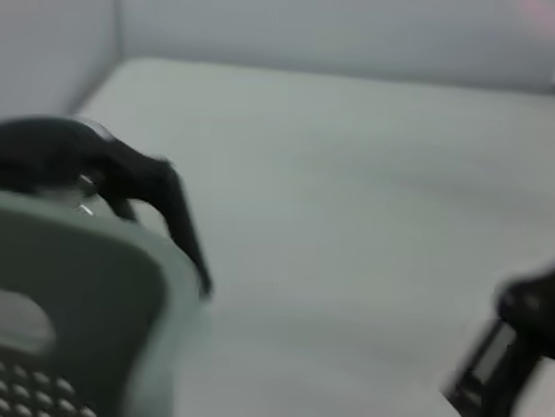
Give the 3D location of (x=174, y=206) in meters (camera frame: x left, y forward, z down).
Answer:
(0.054, 0.506, -0.001)

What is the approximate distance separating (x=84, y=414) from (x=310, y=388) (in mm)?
185

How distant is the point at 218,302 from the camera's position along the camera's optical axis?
57.7 centimetres

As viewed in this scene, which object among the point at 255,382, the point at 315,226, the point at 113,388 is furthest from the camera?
the point at 315,226

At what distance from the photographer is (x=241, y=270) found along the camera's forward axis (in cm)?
60.5

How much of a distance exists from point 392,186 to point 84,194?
26.2 cm

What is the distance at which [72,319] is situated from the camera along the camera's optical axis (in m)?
0.34

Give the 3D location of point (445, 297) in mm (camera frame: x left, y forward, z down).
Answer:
(-98, 588, 52)

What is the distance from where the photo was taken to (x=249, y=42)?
84.3cm

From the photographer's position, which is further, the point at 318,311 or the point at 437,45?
the point at 437,45

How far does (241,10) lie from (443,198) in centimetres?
26.1

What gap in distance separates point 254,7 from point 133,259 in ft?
1.80

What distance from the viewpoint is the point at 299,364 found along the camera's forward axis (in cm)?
53.6

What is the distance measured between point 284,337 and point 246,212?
0.421ft

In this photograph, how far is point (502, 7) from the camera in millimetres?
787

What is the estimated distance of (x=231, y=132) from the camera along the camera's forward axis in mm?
750

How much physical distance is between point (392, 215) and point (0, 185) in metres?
0.28

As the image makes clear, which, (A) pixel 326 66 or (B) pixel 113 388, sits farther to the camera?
(A) pixel 326 66

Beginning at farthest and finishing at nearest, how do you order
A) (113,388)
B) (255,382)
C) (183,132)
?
(183,132) > (255,382) > (113,388)

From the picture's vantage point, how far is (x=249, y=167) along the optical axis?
2.322 ft

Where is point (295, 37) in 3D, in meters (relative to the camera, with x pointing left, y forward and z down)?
(-0.016, 0.832, -0.145)

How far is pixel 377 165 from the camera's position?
0.71 meters

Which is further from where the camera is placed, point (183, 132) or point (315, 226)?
point (183, 132)
